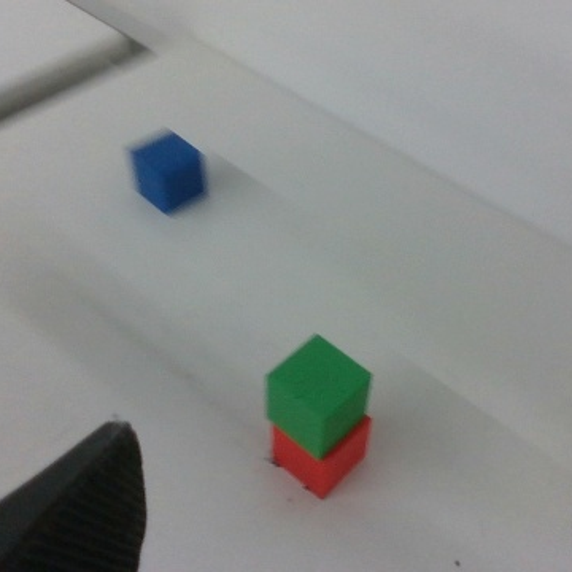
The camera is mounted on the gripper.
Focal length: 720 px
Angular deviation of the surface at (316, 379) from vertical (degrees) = 89
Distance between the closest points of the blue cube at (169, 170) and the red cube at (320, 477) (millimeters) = 273
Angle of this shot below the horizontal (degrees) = 50
